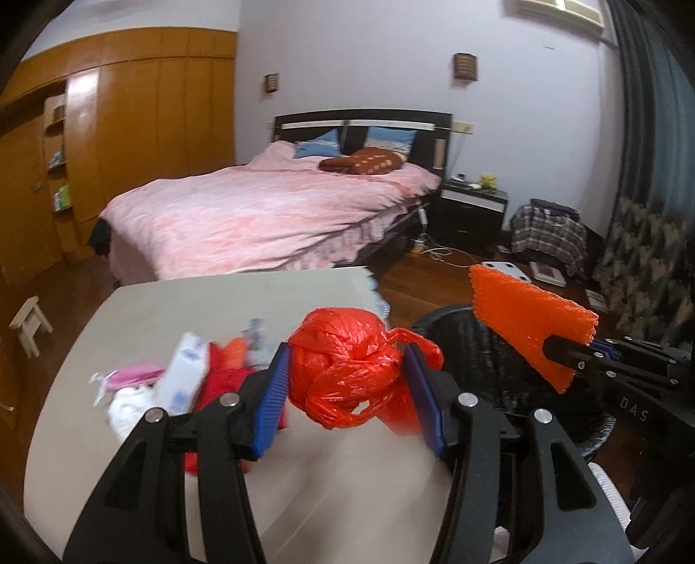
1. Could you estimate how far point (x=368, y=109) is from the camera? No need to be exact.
204 centimetres
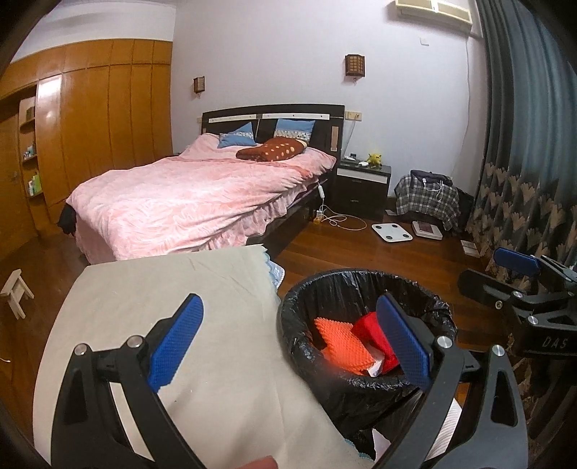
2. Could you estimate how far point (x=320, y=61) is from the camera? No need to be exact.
177 centimetres
